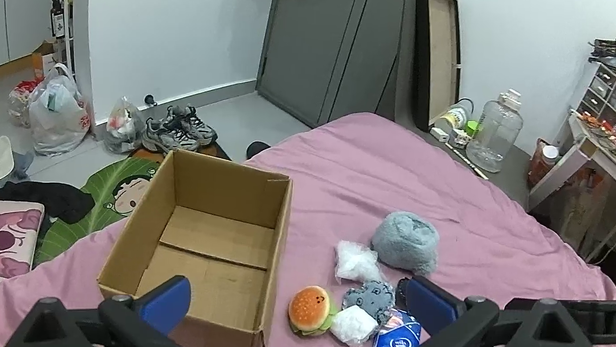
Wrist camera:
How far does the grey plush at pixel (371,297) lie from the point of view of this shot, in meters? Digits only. 0.375
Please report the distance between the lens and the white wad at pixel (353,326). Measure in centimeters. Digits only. 33.6
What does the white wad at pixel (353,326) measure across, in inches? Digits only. 1.7
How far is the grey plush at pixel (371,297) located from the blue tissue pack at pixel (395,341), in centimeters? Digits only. 6.3
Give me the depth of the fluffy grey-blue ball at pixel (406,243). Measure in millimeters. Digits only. 405
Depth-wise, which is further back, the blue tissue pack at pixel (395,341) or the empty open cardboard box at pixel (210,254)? empty open cardboard box
